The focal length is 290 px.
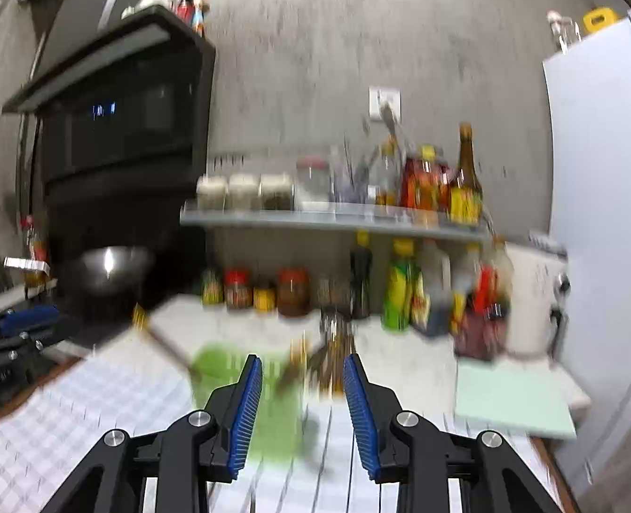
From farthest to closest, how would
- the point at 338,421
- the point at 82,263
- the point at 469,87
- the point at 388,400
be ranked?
1. the point at 82,263
2. the point at 469,87
3. the point at 338,421
4. the point at 388,400

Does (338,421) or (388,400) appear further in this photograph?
(338,421)

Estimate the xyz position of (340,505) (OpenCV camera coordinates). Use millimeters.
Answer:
(34, 286, 243)

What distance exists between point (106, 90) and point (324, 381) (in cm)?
114.5

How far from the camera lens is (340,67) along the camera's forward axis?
2.302 feet

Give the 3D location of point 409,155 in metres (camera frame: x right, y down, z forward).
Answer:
(0.239, -0.261, 0.681)

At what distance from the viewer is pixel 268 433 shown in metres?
0.298

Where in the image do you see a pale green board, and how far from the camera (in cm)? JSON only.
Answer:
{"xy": [509, 403], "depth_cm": 40.3}

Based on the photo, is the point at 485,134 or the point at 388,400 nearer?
the point at 388,400

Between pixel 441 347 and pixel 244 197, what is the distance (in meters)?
0.624

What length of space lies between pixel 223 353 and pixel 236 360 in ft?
0.069

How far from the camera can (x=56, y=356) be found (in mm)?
448

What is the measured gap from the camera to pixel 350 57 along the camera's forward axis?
0.690 metres

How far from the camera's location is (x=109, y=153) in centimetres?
76.9

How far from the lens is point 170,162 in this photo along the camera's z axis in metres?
0.764

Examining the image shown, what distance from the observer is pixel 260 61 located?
72.1cm

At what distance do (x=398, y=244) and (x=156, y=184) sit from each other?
73.3cm

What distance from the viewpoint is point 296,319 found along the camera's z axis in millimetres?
778

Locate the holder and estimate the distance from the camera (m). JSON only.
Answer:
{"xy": [279, 421], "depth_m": 0.293}

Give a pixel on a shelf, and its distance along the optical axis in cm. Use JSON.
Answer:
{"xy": [331, 220], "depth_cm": 65.8}
